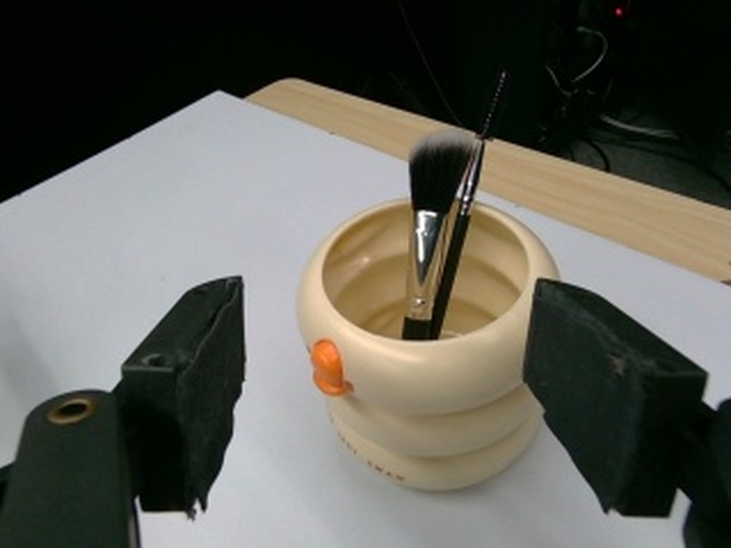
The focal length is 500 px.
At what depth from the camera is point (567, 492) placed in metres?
0.218

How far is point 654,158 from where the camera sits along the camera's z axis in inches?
58.77

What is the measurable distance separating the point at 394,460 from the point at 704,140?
1.504 metres

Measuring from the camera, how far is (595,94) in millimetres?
1529

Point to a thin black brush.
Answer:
(464,218)

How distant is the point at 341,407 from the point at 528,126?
4.474ft

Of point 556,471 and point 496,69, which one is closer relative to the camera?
point 556,471

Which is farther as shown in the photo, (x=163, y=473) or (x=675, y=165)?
(x=675, y=165)

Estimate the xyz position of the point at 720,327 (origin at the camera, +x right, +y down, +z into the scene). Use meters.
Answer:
(0.184, 0.028, 0.268)

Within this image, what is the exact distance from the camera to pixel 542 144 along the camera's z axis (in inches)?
57.39

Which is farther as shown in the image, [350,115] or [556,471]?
[350,115]

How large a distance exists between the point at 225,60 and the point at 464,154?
0.976m

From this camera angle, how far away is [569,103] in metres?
1.456

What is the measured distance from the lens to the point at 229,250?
0.370 meters

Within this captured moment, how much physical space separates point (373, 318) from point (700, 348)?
167 millimetres

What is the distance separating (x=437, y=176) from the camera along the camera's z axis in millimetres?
202

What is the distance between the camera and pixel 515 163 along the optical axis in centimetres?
43.5

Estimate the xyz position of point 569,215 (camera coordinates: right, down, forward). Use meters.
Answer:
(0.152, -0.044, 0.379)
